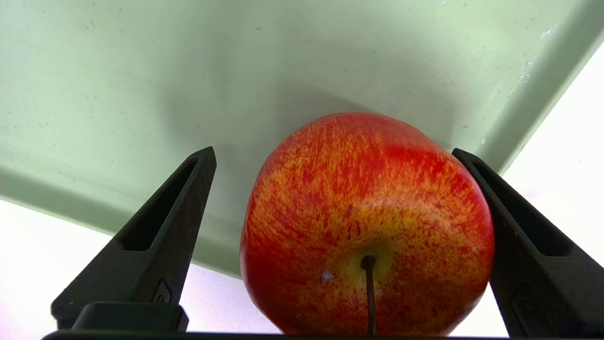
In terms of depth, which comes first from the camera: point <489, 317> or the apple at <365, 227>? Between the apple at <365, 227> and point <489, 317>, the nearer to the camera turns out to be the apple at <365, 227>.
What's the straight distance from point <250, 40> over to the apple at <365, 227>? In the real scene, point <250, 40> and the apple at <365, 227> are separated by 88mm, point to point.
Roughly how far is point <489, 317> from point <377, 183> in the actual scene? Point <377, 183> lies at a distance from point <489, 317> of about 159mm.
For this image, is point <377, 183> less than 93mm away from the camera? Yes
Determine whether point <281, 267> or point <52, 101> is closer to the camera. Of point <281, 267> and point <52, 101>, the shallower in depth is point <281, 267>.
In three-dimensional space, how far apart are point <562, 93> and point <52, 101>? The distance of point <562, 93> from point <52, 101> is about 212mm.
Depth check: is point <385, 157> in front of point <562, 93> from the camera's point of view? Yes
